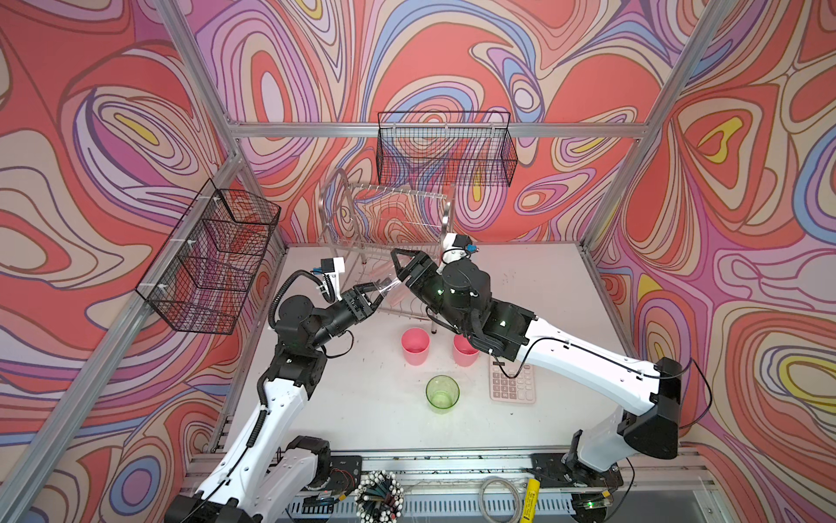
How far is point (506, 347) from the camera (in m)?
0.490
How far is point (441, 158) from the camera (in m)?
1.021
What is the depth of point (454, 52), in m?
0.816
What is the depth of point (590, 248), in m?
1.283
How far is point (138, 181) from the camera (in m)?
0.637
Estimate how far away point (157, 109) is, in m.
0.688
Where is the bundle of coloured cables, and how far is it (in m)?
(379, 490), 0.602 m
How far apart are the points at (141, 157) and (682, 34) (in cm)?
126.4
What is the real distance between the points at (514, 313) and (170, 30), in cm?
96.6
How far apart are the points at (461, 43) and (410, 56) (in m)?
0.131
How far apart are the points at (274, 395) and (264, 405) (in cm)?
2.1
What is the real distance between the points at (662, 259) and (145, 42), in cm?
131.6
